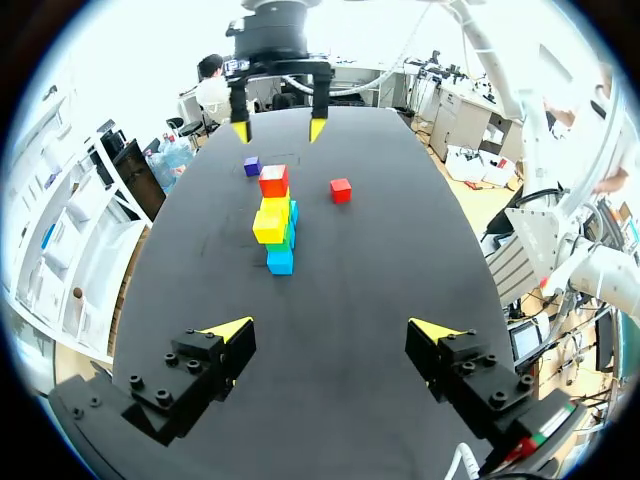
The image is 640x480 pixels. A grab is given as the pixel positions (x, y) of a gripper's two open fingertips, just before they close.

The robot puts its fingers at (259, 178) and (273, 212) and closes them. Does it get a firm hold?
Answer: Yes

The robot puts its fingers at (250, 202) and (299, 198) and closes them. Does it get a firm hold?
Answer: Yes

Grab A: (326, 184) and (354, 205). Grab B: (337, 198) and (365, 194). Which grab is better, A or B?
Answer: A

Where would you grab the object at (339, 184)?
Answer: [[326, 196], [353, 191]]

